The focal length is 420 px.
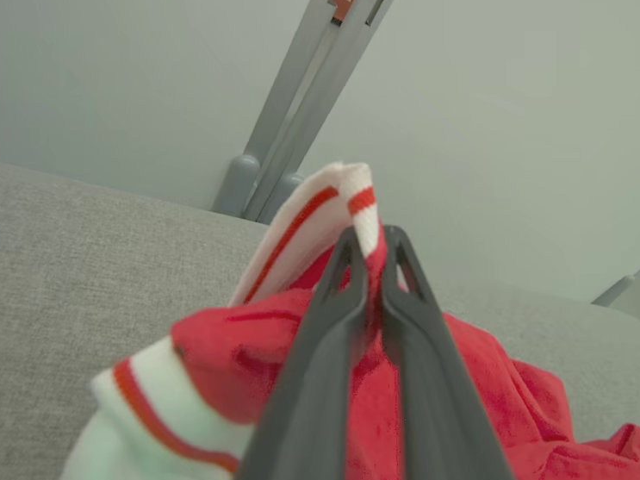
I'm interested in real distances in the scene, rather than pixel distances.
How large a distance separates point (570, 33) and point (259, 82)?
0.415m

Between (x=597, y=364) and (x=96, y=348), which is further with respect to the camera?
(x=597, y=364)

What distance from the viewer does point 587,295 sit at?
103.0 cm

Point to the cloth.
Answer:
[497, 403]

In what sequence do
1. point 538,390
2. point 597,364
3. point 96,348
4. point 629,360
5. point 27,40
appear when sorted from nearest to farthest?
point 96,348
point 538,390
point 597,364
point 629,360
point 27,40

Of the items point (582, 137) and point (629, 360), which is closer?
point (629, 360)

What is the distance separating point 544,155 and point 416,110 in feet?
0.865

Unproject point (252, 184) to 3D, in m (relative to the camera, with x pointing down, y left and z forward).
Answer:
(-0.080, 0.094, 0.613)

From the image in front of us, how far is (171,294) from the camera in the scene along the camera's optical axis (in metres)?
0.224

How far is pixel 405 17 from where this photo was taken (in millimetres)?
474

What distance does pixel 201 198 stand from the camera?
2.067 feet

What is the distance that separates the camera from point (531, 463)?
0.652ft

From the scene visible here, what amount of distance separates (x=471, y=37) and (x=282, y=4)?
0.237 m

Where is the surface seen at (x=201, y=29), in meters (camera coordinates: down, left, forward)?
(-0.234, 0.130, 0.466)

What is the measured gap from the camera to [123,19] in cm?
44.8

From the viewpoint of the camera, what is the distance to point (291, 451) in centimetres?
5.9

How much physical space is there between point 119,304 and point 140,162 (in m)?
0.417

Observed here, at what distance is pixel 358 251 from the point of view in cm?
9.5
